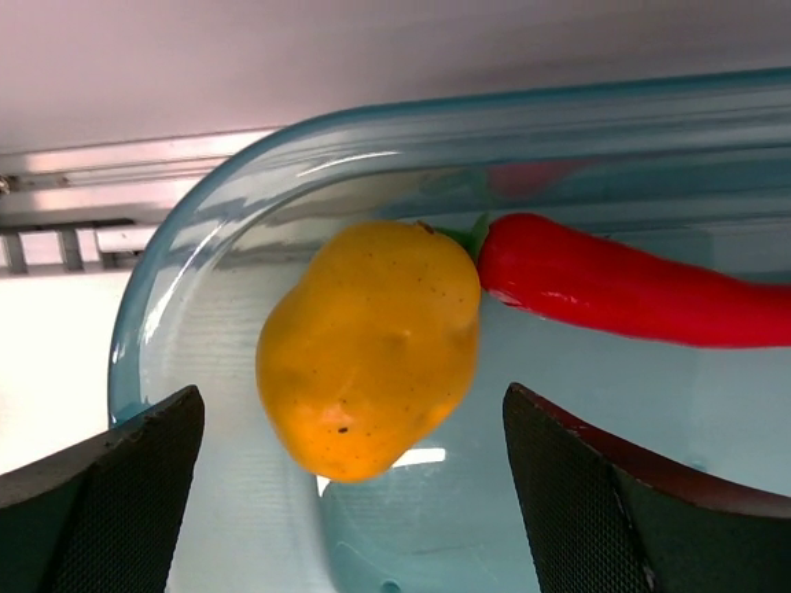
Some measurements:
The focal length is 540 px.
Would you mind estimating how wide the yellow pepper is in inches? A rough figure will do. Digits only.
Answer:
3
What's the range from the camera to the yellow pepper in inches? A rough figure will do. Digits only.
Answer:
6
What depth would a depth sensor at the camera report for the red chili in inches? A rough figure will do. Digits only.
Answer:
6
